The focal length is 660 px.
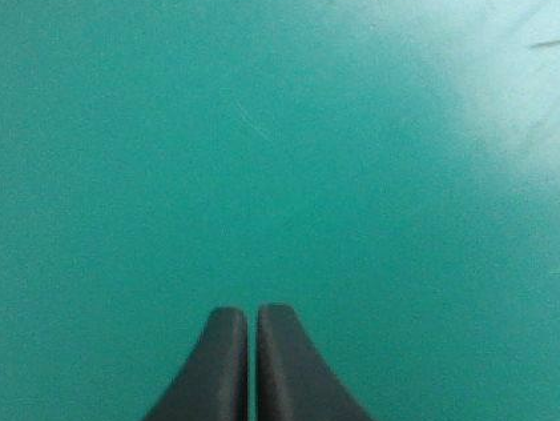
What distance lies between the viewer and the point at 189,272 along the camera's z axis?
0.218m

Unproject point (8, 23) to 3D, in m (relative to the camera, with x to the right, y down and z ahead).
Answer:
(-0.089, -0.061, 0.210)

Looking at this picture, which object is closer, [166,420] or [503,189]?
[166,420]

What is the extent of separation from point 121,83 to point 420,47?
93 millimetres

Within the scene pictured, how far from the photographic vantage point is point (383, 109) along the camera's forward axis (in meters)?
0.195

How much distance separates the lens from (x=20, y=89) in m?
0.214

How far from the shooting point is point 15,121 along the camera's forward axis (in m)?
0.217

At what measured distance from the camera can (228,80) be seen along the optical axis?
20.1cm

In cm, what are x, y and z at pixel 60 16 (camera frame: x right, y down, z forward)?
(-7.0, -6.2, 20.6)

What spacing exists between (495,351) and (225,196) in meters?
0.094

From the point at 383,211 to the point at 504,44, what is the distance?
0.190 feet

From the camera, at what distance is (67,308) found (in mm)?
229

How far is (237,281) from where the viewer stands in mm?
215

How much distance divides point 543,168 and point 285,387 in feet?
0.428

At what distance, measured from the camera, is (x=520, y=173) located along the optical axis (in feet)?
0.630

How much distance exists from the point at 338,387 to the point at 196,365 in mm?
20

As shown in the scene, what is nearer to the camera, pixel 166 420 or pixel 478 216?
pixel 166 420

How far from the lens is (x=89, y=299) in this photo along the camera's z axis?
8.93 inches

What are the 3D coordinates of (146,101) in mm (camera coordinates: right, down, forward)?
(-43, -35, 207)

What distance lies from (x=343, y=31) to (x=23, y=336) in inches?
6.06

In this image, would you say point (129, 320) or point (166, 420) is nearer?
point (166, 420)
